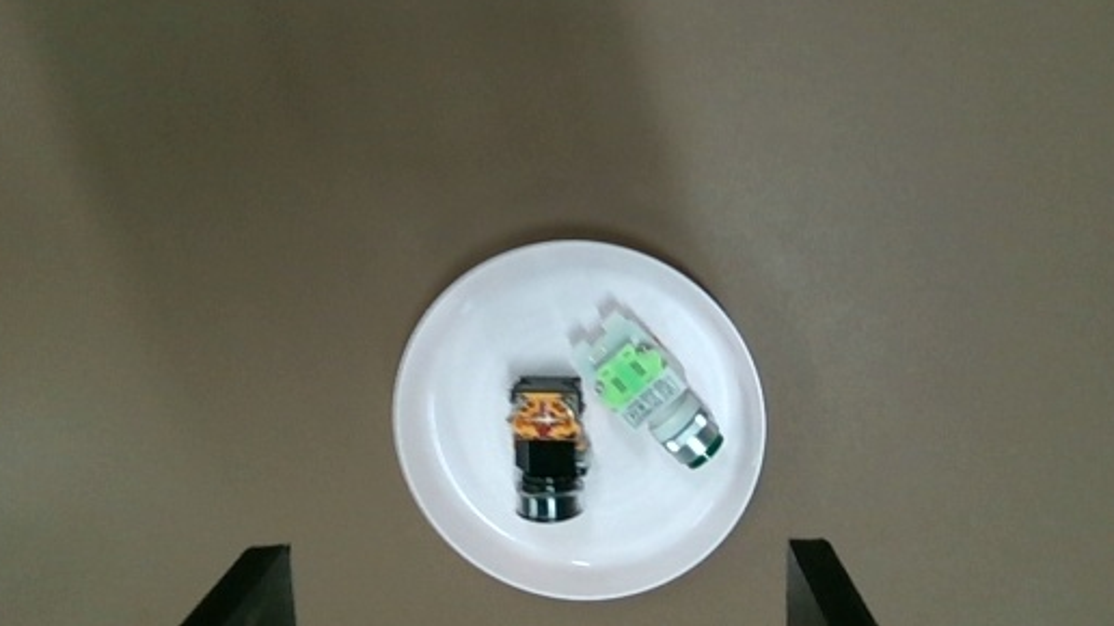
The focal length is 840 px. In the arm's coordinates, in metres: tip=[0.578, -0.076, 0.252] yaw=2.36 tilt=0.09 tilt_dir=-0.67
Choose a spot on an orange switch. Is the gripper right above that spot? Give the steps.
Orange switch: at (549, 445)
Spot straight below the gripper: (615, 307)
Error right in the image ≈ -0.031 m
Error up in the image ≈ -0.064 m
Image right, in the arm's axes = (cos(yaw), sin(yaw)) = (cos(2.36), sin(2.36)) = (-0.710, 0.704)
Image up, in the arm's axes = (-sin(yaw), cos(yaw)) = (-0.704, -0.710)
Move = error right × image right + error up × image up = -0.031 × (-0.710, 0.704) + (-0.064) × (-0.704, -0.710) = (0.067, 0.024) m
Goal = tip + move = (0.578, -0.076) + (0.067, 0.024) = (0.645, -0.052) m
Distance to move = √(0.067² + 0.024²) = 0.071 m
Lined up (within 0.02 m)? 0.071 ≥ 0.02, so no
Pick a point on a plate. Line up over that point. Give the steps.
Plate: at (465, 380)
Spot straight below the gripper: (615, 307)
Error right in the image ≈ -0.079 m
Error up in the image ≈ -0.040 m
Image right, in the arm's axes = (cos(yaw), sin(yaw)) = (cos(2.36), sin(2.36)) = (-0.710, 0.704)
Image up, in the arm's axes = (-sin(yaw), cos(yaw)) = (-0.704, -0.710)
Move = error right × image right + error up × image up = -0.079 × (-0.710, 0.704) + (-0.040) × (-0.704, -0.710) = (0.084, -0.027) m
Goal = tip + move = (0.578, -0.076) + (0.084, -0.027) = (0.662, -0.103) m
Distance to move = √(0.084² + (-0.027)²) = 0.088 m
Lined up before the move (within 0.02 m)? 0.088 ≥ 0.02, so no
